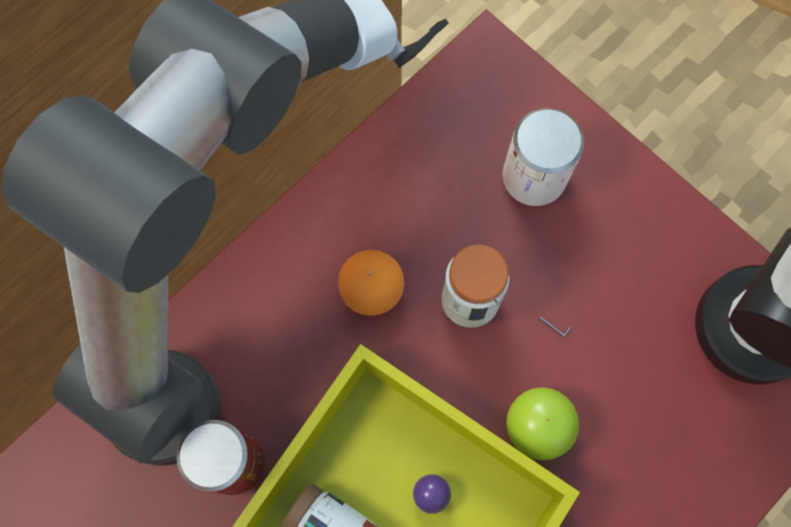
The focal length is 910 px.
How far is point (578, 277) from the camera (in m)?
1.025
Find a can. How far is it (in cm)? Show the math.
Location: (220, 459)
Endpoints: (214, 492), (226, 423)
Span in pixels = √((226 − 214)² + (492 − 423)²) = 70 px
Actual span ≈ 6.4 cm
Depth = focal length × actual span ÷ span in pixels = 910 × 6.4 ÷ 70 = 83.2 cm
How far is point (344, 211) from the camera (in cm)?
104.7
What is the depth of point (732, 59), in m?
1.850
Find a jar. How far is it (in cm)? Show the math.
Location: (475, 286)
Endpoints: (446, 272), (502, 298)
Span in pixels = √((502 − 446)² + (298 − 272)²) = 62 px
Actual span ≈ 6.1 cm
Depth = focal length × actual span ÷ span in pixels = 910 × 6.1 ÷ 62 = 89.5 cm
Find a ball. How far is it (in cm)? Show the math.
Location: (432, 493)
Endpoints: (432, 474), (432, 513)
Span in pixels = 513 − 474 = 39 px
Actual span ≈ 3.8 cm
Depth = focal length × actual span ÷ span in pixels = 910 × 3.8 ÷ 39 = 88.7 cm
